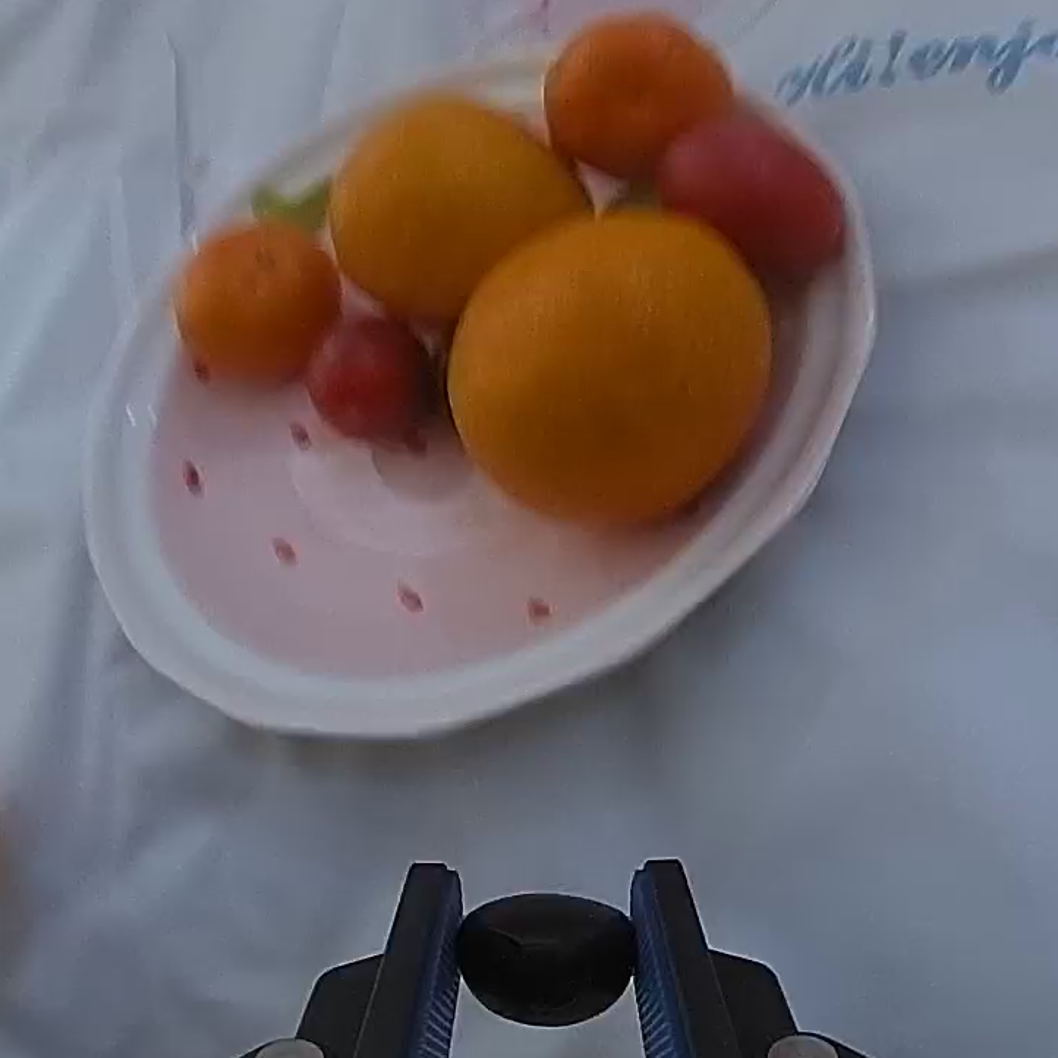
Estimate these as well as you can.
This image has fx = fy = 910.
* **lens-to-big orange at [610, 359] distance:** 14 cm.
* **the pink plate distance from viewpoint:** 21 cm.
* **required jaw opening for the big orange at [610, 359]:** 6 cm.
